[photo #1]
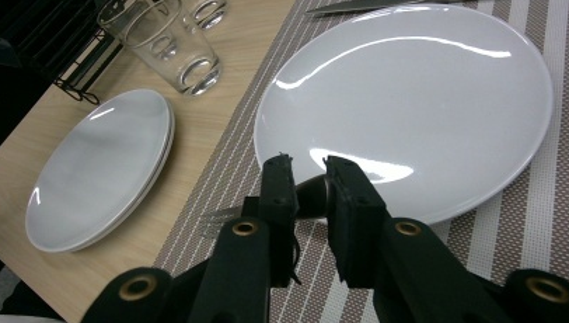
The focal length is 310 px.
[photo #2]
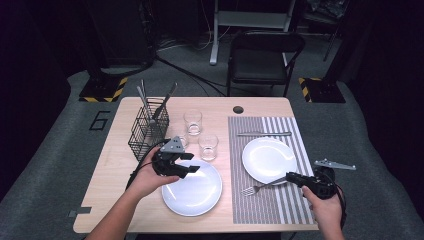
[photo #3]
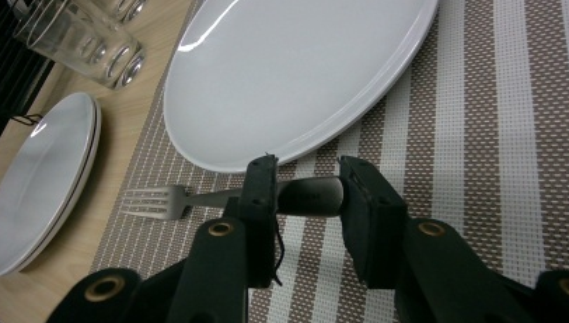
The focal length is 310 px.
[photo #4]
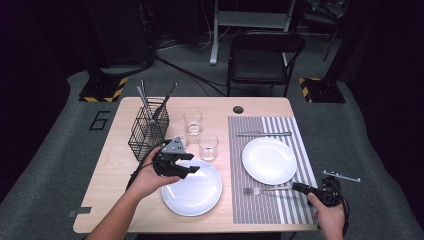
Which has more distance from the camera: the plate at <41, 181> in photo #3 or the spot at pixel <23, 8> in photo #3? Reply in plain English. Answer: In terms of distance to the camera, between the spot at pixel <23, 8> in photo #3 and the plate at <41, 181> in photo #3 the larger belongs to the spot at pixel <23, 8> in photo #3.
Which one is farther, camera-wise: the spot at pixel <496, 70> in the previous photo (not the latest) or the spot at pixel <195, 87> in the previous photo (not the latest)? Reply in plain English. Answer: Of the two, the spot at pixel <496, 70> in the previous photo (not the latest) and the spot at pixel <195, 87> in the previous photo (not the latest), the farther is the spot at pixel <195, 87> in the previous photo (not the latest).
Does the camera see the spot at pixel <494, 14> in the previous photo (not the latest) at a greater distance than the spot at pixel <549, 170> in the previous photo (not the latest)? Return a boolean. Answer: True
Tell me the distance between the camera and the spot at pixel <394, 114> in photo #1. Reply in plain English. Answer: The estimated depth of the spot at pixel <394, 114> in photo #1 from the camera is 22.7 centimeters.
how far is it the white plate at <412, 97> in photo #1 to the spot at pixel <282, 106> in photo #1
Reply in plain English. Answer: The estimated distance from the spot at pixel <282, 106> in photo #1 to the white plate at <412, 97> in photo #1 is 10.7 centimeters.
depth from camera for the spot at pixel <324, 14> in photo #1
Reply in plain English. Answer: From the lens, the spot at pixel <324, 14> in photo #1 is about 33.4 centimeters away.
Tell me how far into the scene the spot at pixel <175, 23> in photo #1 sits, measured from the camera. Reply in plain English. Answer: The distance between the lens and the spot at pixel <175, 23> in photo #1 is 29.1 centimeters.
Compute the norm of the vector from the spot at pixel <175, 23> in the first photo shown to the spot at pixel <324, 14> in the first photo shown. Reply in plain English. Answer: The spot at pixel <175, 23> in the first photo shown and the spot at pixel <324, 14> in the first photo shown are 15.8 centimeters apart.
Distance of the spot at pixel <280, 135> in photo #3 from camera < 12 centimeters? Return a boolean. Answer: False
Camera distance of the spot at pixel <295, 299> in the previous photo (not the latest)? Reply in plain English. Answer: The distance from the camera to the spot at pixel <295, 299> in the previous photo (not the latest) is 13.9 centimeters.
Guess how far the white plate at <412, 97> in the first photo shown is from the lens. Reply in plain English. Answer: The scene depth at the white plate at <412, 97> in the first photo shown is 22.8 centimeters.
